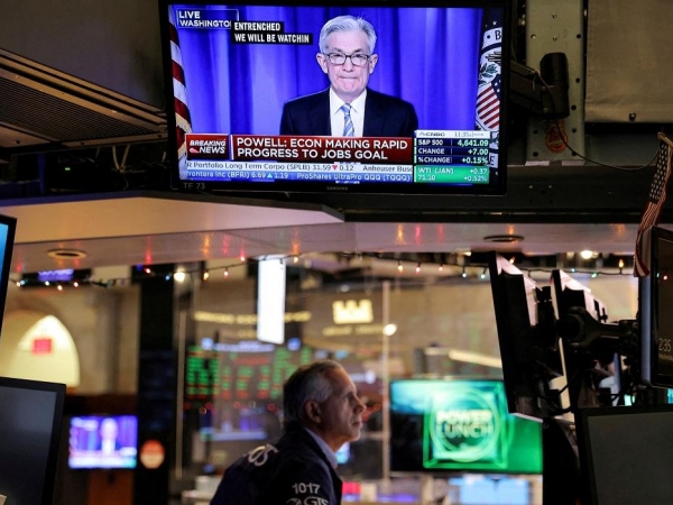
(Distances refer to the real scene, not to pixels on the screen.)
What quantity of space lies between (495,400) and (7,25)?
221 inches

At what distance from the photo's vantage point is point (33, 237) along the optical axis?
6.00 meters

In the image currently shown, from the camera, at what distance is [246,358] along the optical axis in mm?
10786

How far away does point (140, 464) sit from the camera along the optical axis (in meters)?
8.84

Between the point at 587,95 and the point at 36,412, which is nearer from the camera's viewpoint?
the point at 36,412

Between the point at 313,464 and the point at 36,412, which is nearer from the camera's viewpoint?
the point at 36,412

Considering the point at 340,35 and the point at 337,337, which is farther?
the point at 337,337

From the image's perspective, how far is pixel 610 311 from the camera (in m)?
9.91

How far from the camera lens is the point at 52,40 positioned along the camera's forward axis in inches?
134

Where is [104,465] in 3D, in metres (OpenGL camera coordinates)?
(-1.82, -1.67, -8.88)

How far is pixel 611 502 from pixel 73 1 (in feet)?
7.15

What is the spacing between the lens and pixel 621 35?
13.6ft

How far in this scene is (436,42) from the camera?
3.69 meters

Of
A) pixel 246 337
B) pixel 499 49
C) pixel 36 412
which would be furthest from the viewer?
pixel 246 337

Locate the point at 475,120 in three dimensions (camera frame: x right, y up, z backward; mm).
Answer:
(465, 442, -3761)

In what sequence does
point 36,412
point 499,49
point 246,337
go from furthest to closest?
point 246,337
point 499,49
point 36,412

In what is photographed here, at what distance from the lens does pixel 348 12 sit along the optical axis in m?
3.65

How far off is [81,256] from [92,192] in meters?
1.50

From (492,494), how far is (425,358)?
2245 mm

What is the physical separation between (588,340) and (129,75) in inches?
68.7

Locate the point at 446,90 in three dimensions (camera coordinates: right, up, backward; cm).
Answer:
(37, 54, -376)

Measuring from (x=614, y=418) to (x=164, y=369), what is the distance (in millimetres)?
6898

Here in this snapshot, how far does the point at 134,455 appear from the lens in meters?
8.86
